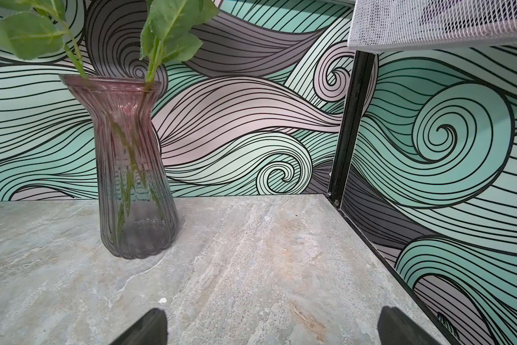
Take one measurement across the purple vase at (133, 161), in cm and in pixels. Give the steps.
Physical size ≈ 21.3 cm
Edges: (112, 77), (156, 253)
Size in the image = √((156 − 112)² + (253 − 77)²) = 181 px
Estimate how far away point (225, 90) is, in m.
0.458
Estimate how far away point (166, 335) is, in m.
0.102
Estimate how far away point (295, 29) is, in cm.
43.6
